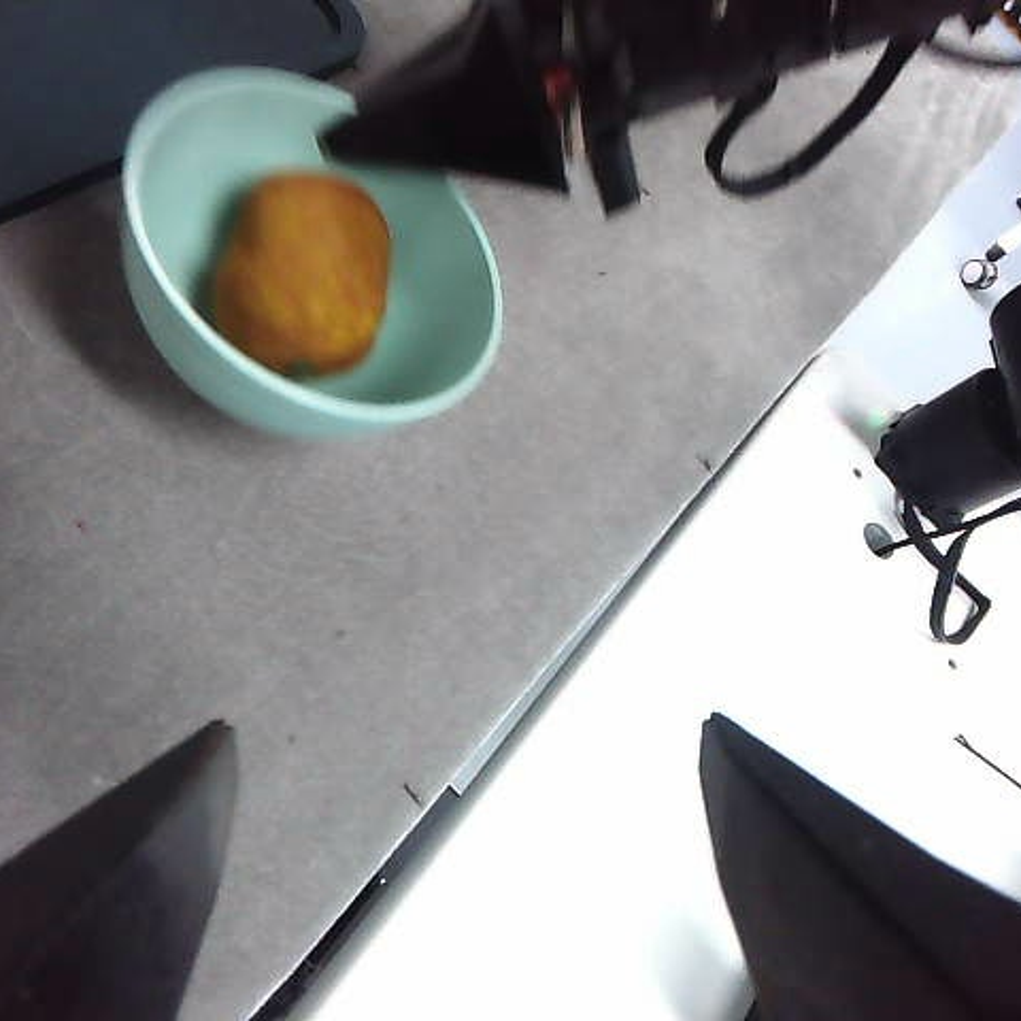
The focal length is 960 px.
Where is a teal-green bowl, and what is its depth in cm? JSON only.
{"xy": [226, 128], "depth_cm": 32.7}
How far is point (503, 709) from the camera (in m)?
0.35
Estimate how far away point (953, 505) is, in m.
0.48
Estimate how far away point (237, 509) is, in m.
0.34
